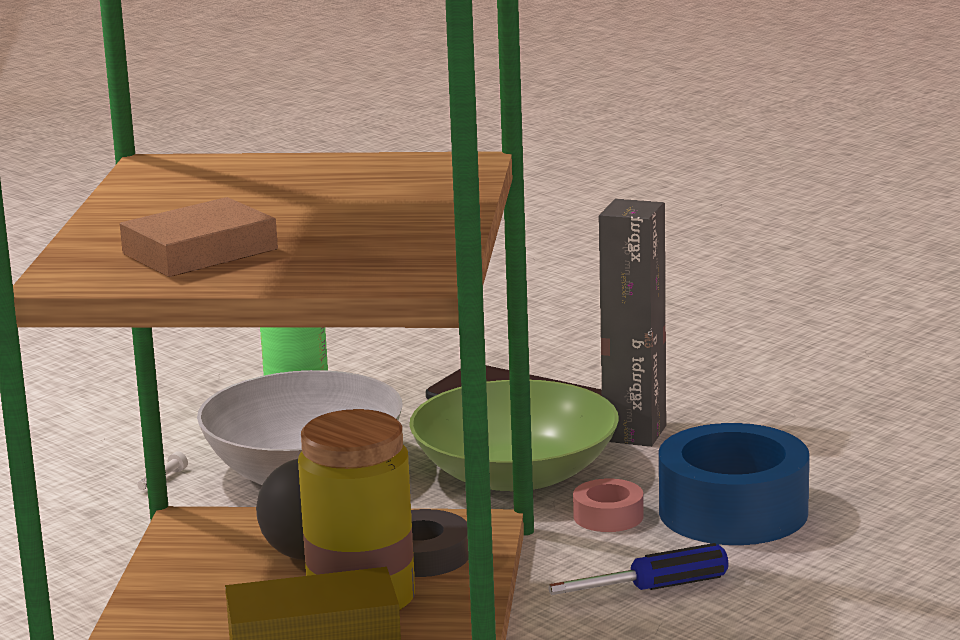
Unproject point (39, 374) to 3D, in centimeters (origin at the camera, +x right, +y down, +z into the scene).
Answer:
(-38.7, 4.8, 194.6)

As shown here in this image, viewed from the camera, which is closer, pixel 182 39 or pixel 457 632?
pixel 457 632

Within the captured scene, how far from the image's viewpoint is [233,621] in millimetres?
1377

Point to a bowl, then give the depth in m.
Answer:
(283, 414), 1.780 m

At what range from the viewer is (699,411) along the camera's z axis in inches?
71.52

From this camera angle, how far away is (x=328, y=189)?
1.451 metres

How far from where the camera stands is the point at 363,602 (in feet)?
4.576

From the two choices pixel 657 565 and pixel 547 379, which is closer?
pixel 657 565

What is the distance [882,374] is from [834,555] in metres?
0.344

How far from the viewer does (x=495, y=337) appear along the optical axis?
6.530ft

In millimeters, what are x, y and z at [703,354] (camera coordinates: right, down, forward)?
(195, 30, 1934)

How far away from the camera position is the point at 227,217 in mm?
1335

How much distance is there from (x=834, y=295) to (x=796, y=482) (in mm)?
501

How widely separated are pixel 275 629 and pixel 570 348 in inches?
25.05

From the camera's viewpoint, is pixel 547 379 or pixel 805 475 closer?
pixel 805 475

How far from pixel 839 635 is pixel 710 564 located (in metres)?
0.111

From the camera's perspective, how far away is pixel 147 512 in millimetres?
1674

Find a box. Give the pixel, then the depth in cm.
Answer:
(198, 236), 130.4 cm

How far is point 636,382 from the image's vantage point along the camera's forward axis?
173.8cm
